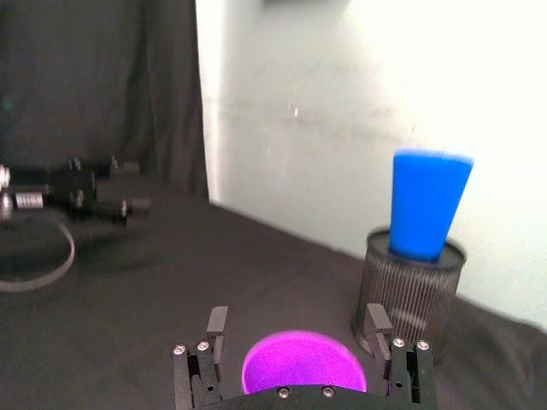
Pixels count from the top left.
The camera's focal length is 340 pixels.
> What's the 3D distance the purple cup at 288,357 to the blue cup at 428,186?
166 mm
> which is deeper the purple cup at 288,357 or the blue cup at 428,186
the blue cup
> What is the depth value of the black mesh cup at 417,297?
270 mm
